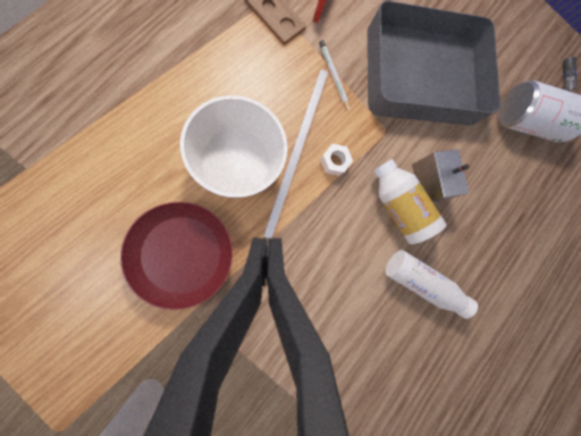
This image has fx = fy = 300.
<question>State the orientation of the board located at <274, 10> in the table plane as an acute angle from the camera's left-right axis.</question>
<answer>~47 degrees</answer>
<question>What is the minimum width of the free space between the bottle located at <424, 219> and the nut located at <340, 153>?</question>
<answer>~3.5 cm</answer>
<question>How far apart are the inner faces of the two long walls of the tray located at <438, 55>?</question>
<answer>~16.2 cm</answer>
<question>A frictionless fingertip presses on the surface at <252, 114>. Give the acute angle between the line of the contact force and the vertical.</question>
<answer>~79 degrees</answer>
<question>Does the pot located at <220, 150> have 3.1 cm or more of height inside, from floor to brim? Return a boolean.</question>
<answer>true</answer>
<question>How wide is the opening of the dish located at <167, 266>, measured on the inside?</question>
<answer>~13.3 cm</answer>
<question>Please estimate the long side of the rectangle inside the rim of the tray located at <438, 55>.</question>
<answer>~19.7 cm</answer>
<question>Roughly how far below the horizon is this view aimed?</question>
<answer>~78 degrees</answer>
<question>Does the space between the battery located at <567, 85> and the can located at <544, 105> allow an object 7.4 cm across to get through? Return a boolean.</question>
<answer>false</answer>
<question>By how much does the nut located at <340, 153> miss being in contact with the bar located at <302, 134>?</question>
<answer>~3.2 cm</answer>
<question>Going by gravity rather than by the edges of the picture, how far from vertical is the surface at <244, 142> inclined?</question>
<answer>~90 degrees</answer>
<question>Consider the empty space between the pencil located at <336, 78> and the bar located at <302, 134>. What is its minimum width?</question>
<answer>~0.8 cm</answer>
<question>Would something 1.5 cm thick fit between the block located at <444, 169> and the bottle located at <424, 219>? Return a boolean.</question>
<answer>false</answer>
